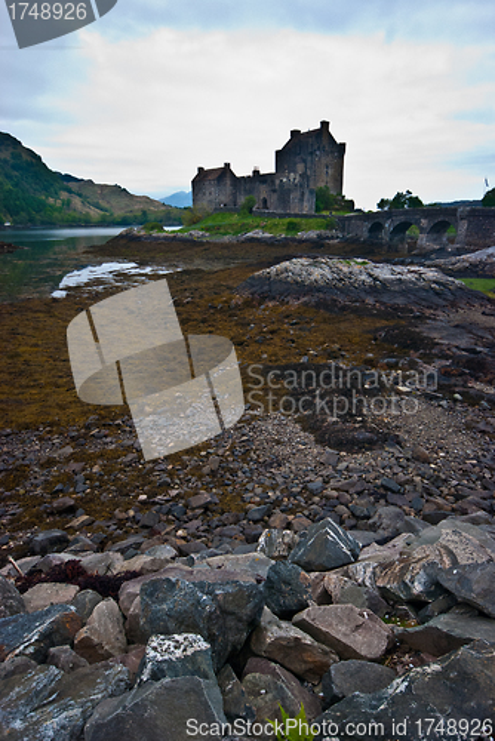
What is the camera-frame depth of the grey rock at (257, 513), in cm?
663.7
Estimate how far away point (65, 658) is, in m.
2.725
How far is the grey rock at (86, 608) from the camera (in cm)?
369.4
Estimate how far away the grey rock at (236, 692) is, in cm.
246.7
